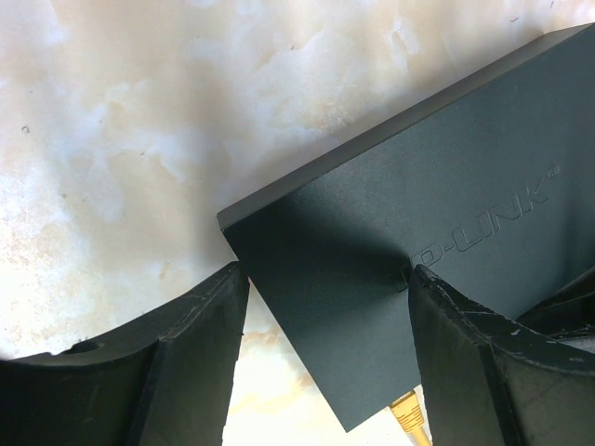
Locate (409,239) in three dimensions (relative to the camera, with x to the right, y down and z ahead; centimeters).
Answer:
(4.1, 0.6, 14.5)

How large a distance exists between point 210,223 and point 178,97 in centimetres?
4.5

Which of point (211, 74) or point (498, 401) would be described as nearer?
point (498, 401)

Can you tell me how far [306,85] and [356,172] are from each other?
40 millimetres

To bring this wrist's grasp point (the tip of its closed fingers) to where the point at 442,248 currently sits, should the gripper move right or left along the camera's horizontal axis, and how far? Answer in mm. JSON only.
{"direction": "right", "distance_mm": 45}

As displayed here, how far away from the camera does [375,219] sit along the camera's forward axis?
0.139 m

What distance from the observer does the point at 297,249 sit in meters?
0.135

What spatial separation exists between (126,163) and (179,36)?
0.045 metres

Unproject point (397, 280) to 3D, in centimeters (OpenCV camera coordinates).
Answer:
(3.7, 2.1, 14.8)

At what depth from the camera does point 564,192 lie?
15.7 cm

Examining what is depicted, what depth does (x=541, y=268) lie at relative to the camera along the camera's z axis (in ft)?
0.536

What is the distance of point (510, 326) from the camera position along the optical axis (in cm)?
8.6

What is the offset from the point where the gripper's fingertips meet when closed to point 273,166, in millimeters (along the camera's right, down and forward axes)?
(-19, -40, 3)

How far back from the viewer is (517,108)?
142 millimetres

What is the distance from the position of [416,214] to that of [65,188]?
0.120 m

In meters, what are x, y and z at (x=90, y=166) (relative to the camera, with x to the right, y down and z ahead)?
(-0.068, -0.019, 0.137)

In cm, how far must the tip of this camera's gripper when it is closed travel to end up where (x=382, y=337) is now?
3.4

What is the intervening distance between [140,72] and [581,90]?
162 mm

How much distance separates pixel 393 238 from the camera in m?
0.143

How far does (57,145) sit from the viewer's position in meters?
0.134

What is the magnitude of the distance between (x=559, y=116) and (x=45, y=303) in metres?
0.201

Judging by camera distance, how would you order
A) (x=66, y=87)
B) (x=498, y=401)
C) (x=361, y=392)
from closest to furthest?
1. (x=498, y=401)
2. (x=66, y=87)
3. (x=361, y=392)

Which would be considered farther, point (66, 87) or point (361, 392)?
point (361, 392)

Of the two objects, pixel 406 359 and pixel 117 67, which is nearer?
pixel 117 67

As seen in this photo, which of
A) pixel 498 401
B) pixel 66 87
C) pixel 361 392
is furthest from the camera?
pixel 361 392

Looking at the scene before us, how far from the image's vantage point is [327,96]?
0.492 ft

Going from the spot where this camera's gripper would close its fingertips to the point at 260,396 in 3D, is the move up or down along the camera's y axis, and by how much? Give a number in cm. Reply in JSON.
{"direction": "down", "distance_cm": 5.6}
